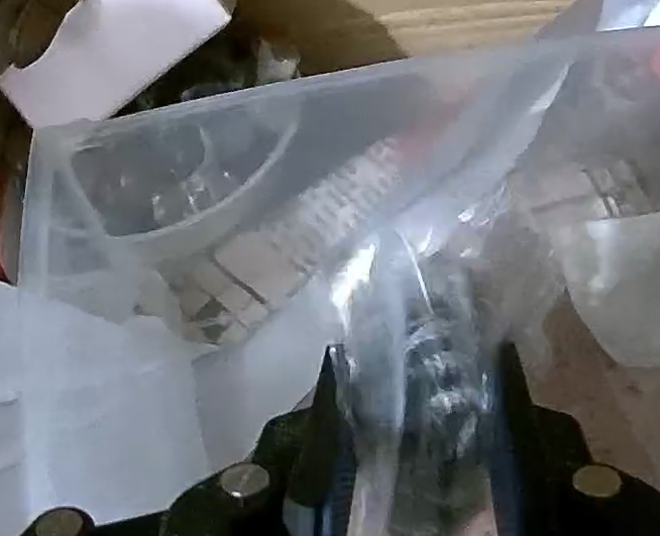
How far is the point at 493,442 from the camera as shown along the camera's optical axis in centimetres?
9.9

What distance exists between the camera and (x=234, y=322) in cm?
19.3

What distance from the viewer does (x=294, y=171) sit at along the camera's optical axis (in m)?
0.185

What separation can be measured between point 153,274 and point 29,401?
0.288 feet

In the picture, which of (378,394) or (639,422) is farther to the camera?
(639,422)

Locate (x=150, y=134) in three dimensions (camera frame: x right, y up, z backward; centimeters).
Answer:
(-4.6, 3.2, -15.0)

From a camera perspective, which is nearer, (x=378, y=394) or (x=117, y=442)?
(x=378, y=394)

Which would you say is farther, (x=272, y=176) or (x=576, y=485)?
(x=272, y=176)

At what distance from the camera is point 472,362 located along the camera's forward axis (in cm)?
10.4

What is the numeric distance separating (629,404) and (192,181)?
0.472 ft

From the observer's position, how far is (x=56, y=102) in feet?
0.559

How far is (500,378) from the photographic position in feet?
0.337

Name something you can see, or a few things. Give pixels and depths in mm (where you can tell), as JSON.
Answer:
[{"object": "clear bag", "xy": [427, 323]}, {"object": "small white carton", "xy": [124, 30], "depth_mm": 162}]

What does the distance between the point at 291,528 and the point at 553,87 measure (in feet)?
0.472

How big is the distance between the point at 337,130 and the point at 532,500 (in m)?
0.121

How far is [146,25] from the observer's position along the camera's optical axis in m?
0.162

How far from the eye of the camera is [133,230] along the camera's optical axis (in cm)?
17.6

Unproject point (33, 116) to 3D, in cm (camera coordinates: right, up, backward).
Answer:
(-9.3, 4.4, -17.2)
